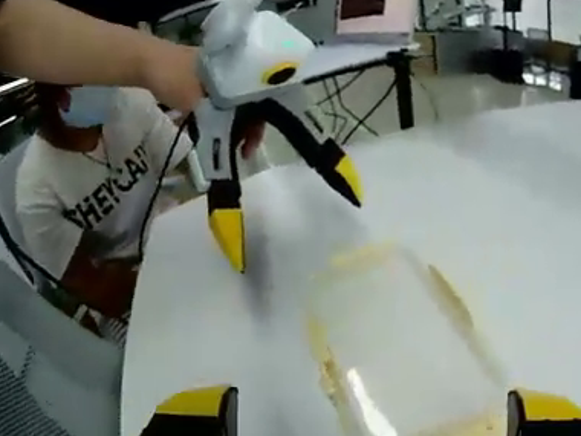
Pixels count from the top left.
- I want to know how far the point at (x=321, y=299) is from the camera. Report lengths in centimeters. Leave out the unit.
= 26.7
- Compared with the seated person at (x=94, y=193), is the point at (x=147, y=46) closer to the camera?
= yes
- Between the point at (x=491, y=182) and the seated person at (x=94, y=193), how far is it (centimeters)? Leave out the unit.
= 70.0
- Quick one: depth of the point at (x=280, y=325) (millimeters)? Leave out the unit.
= 256
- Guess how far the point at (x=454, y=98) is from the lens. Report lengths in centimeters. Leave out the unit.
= 316.0
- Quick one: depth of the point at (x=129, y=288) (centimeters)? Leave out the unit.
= 59.0
